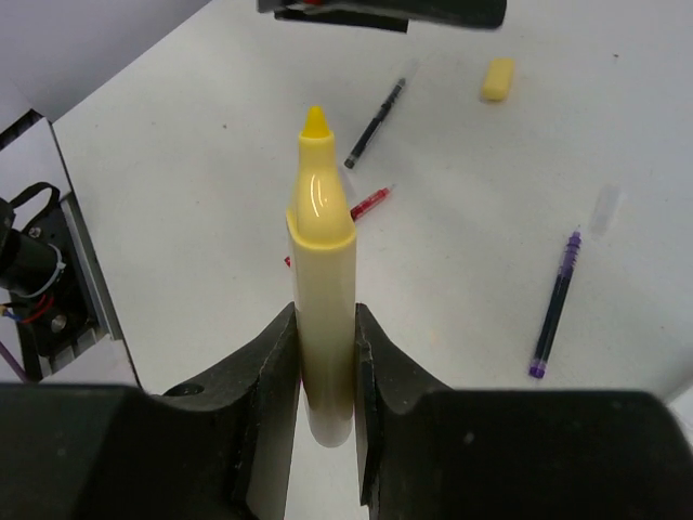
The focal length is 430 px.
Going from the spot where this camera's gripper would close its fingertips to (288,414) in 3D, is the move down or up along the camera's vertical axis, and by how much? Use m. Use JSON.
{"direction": "down", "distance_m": 0.026}

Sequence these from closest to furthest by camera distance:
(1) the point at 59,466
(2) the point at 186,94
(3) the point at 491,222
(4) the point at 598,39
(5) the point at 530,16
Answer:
(1) the point at 59,466 → (3) the point at 491,222 → (4) the point at 598,39 → (5) the point at 530,16 → (2) the point at 186,94

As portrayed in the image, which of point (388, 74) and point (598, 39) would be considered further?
point (388, 74)

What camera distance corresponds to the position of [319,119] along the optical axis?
3.23 inches

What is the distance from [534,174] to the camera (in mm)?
358

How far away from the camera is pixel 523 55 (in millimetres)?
410

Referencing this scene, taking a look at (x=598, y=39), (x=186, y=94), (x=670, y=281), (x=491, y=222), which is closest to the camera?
(x=670, y=281)

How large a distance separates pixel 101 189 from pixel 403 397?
574 mm

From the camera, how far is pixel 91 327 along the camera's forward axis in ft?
1.464

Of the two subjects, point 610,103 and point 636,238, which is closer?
point 636,238

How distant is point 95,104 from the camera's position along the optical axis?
0.616 meters

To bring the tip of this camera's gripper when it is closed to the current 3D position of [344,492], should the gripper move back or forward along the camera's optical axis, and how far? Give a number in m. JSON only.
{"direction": "forward", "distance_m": 0.157}

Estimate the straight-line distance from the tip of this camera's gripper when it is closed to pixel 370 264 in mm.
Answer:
225

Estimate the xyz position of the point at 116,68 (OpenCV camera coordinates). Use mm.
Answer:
(-368, -315, 670)

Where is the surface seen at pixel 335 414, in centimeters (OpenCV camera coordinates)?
(-0.4, 4.4, 12.7)

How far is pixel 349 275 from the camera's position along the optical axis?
0.096m

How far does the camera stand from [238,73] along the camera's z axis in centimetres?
53.8

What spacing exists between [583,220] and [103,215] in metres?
0.515

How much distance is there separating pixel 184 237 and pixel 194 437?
43.8 centimetres

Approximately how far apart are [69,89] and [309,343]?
2.464ft

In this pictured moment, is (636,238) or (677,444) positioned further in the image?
(636,238)

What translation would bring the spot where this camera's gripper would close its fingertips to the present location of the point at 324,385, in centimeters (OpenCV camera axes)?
(0.0, 1.7, -3.0)

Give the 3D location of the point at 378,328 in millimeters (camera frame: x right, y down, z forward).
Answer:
(9, 18, 120)

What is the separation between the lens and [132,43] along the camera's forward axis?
65.8 cm

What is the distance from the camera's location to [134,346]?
0.417 meters

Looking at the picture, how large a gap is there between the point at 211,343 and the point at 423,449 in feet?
1.218

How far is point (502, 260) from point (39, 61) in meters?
0.700
